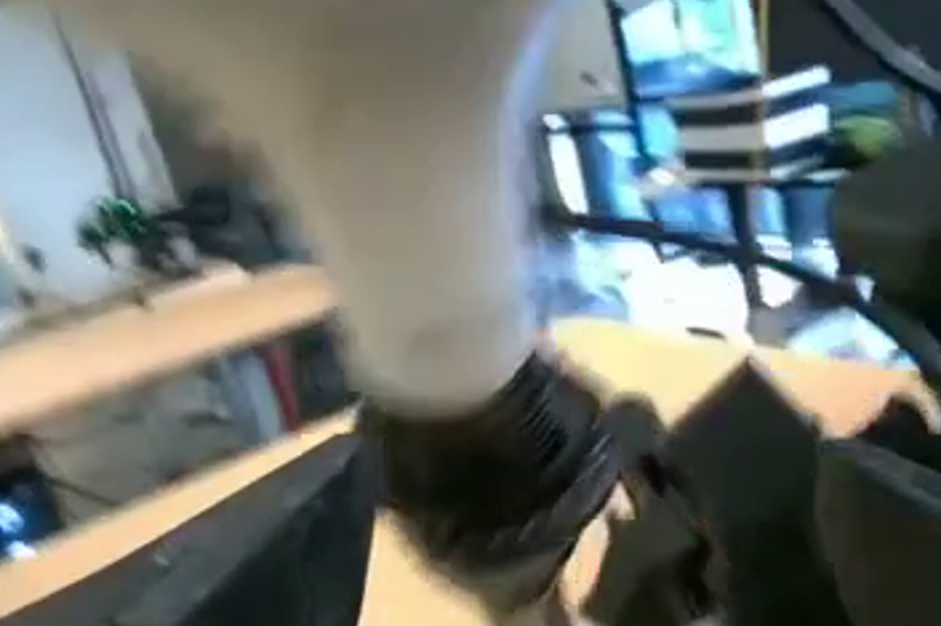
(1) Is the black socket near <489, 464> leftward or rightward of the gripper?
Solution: Looks like left.
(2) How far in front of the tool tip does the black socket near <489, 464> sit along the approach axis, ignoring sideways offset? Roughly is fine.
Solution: Roughly 3 cm ahead of the tips.
